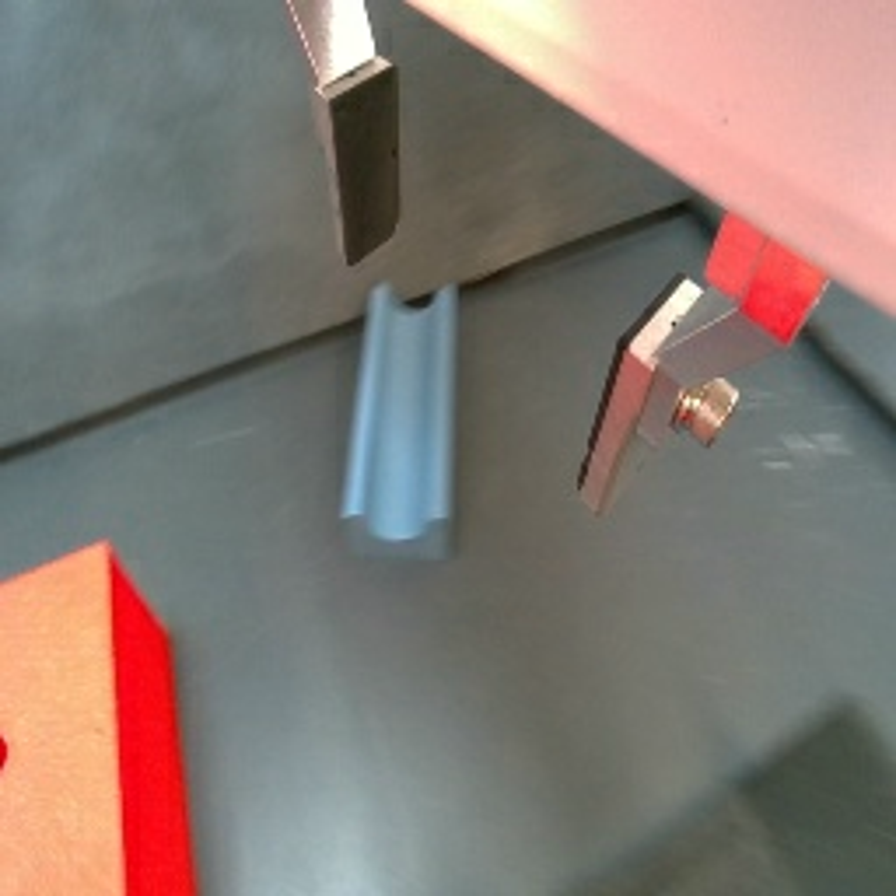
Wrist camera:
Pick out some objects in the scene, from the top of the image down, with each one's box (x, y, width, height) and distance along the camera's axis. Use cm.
- red box: [707, 214, 119, 132]; 7.8 cm
- blue grooved block: [343, 287, 115, 273]; 22.8 cm
- red box: [0, 546, 196, 350]; 13.4 cm

